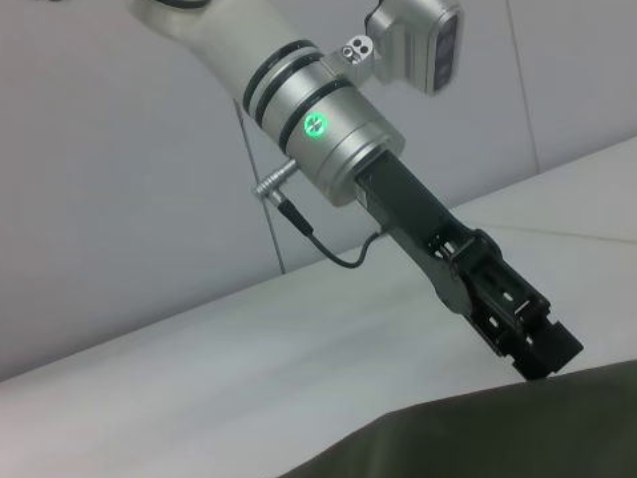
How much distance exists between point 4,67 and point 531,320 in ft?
1.91

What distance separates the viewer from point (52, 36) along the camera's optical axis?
0.81 metres

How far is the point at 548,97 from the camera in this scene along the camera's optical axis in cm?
108.9

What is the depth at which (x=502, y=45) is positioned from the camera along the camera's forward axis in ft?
3.44

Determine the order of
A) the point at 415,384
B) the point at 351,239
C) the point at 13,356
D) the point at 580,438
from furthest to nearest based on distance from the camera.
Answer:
the point at 351,239 → the point at 13,356 → the point at 415,384 → the point at 580,438

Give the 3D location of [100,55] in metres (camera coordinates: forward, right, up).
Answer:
(0.833, -0.224, 0.189)

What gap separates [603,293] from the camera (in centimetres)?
61.8

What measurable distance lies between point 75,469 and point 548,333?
0.33 metres

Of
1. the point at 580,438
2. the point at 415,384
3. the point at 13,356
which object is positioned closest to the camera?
the point at 580,438

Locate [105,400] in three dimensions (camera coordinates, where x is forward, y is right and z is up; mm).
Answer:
(671, -177, -134)

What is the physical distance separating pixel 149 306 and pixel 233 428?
354mm

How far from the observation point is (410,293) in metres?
0.74

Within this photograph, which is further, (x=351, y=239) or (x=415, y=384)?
(x=351, y=239)

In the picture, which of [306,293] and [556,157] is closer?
[306,293]

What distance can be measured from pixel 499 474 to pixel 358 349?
24.9 cm

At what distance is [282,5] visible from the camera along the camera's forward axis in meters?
0.91

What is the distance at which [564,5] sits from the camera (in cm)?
108.3

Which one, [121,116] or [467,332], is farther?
[121,116]

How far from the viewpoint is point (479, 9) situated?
1027mm

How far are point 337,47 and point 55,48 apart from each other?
0.32 meters

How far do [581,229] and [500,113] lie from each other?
0.31 metres

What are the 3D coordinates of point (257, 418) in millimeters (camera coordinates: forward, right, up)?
(556, -42, -124)

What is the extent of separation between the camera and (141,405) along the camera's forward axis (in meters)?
0.64
